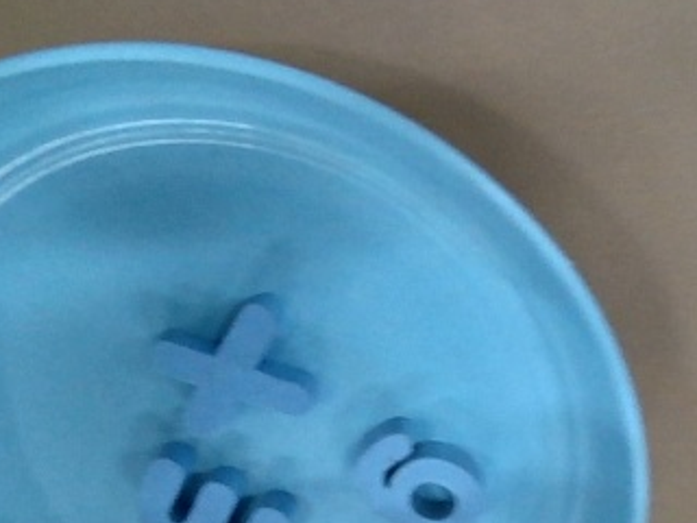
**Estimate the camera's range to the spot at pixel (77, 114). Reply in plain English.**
I'd estimate 18.4cm.

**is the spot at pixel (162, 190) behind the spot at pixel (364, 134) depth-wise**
yep

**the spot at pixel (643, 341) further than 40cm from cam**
nope

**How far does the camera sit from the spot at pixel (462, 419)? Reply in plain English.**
Looks like 19.8cm.

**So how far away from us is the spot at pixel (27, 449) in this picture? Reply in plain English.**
Maybe 22.6cm.

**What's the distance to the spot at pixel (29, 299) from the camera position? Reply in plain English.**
21.1cm.

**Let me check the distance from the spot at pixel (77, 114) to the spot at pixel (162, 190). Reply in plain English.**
~2.3cm

